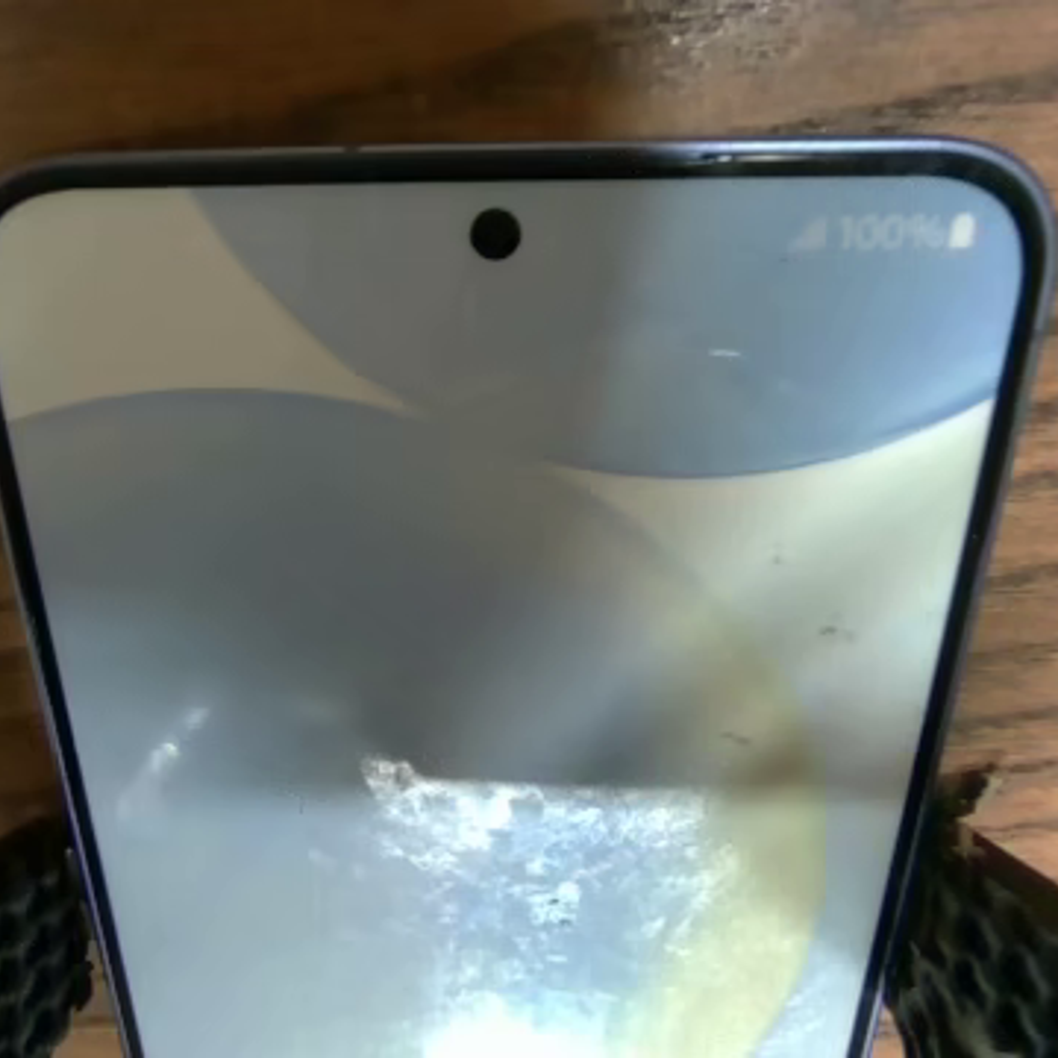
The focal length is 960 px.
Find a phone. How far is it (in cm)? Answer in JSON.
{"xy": [498, 436], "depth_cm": 6.9}
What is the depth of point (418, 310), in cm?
6.5
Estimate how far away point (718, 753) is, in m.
0.081
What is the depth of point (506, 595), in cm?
7.4
